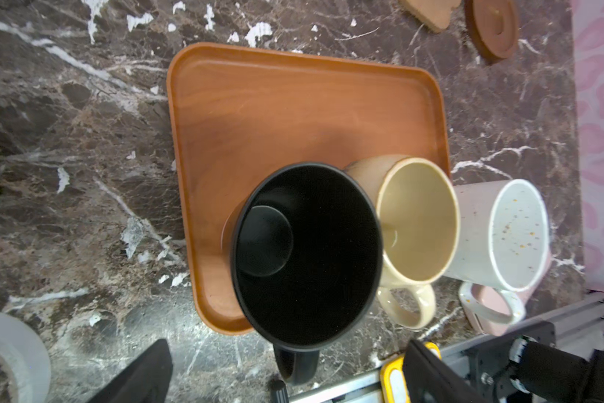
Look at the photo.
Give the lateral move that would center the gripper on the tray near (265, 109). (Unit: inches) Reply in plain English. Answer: Maybe 0.6 in left.
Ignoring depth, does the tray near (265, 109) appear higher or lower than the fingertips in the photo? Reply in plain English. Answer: In the photo, the tray near (265, 109) appears higher than the fingertips.
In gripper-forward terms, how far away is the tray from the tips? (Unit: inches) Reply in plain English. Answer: Roughly 7.1 in.
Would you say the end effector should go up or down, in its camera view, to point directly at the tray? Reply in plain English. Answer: Up in the wrist-cam view.
